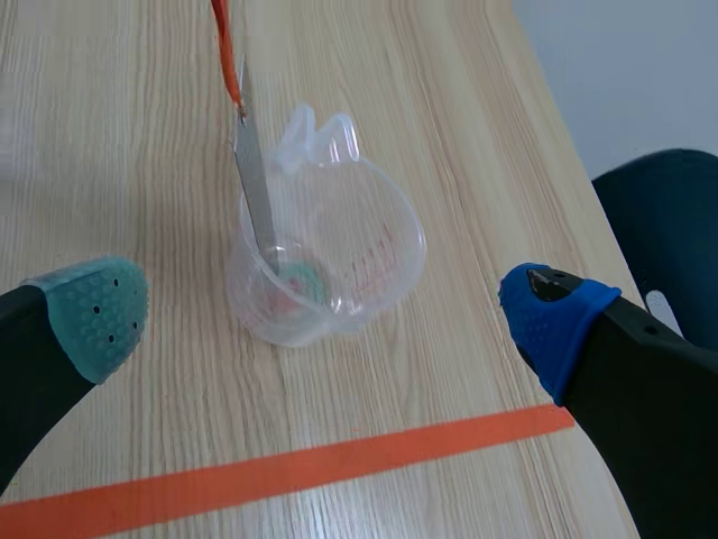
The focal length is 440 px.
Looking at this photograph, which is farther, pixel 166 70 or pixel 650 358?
pixel 166 70

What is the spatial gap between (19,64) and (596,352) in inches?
13.26

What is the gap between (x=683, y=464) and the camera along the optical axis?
0.067 meters

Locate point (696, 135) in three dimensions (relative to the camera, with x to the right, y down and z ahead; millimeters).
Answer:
(611, -244, 801)

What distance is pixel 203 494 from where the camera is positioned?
21.4 cm

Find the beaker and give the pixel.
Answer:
(338, 258)

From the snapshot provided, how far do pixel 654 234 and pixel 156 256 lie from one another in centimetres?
59.9

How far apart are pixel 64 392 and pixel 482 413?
278 millimetres

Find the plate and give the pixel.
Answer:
(256, 185)

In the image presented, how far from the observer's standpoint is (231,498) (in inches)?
8.61

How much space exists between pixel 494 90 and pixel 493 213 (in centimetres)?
18.3

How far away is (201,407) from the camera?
0.753 feet

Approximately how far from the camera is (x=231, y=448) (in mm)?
228

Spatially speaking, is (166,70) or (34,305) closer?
(34,305)

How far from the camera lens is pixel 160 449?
21.3cm

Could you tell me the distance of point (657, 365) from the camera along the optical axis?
0.231ft

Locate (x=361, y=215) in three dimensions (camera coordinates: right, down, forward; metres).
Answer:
(-0.003, -0.030, 0.253)

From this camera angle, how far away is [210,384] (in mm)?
236
